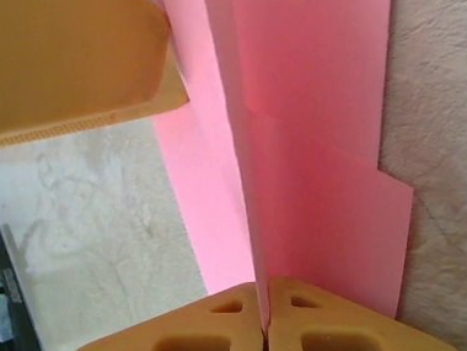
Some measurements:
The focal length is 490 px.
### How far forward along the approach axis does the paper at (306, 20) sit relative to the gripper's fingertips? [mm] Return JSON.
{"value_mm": 18}

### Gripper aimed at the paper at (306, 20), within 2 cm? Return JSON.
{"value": false}

